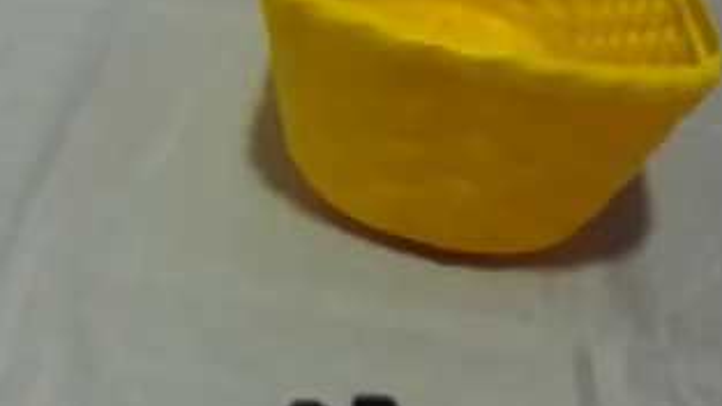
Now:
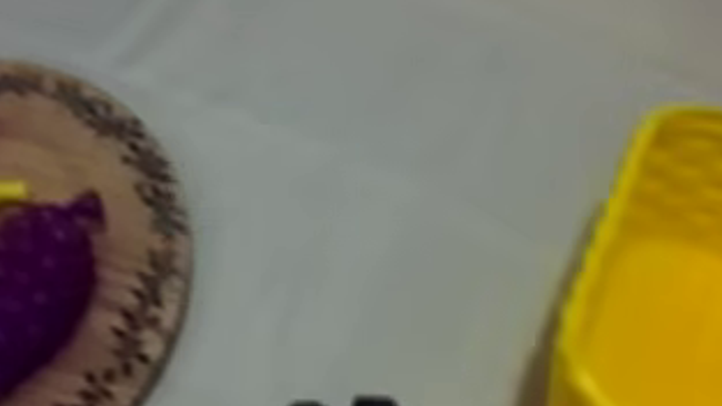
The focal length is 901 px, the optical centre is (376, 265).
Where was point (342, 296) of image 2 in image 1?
[33, 88]
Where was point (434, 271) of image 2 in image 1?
[133, 52]
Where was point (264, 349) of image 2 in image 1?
out of view
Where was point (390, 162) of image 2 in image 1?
out of view
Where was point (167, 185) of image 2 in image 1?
out of view
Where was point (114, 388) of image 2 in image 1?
out of view
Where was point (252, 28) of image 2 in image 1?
out of view
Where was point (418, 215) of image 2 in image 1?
[108, 14]
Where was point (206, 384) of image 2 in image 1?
out of view
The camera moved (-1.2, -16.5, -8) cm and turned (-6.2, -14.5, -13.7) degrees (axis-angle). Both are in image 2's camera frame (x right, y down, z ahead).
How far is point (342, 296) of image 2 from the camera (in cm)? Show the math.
Same point in image 1: (33, 88)
Lens distortion: too large to triangulate
Depth ≈ 48.3 cm
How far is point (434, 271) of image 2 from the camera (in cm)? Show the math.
Same point in image 1: (133, 52)
Lens distortion: too large to triangulate
Depth ≈ 49.9 cm
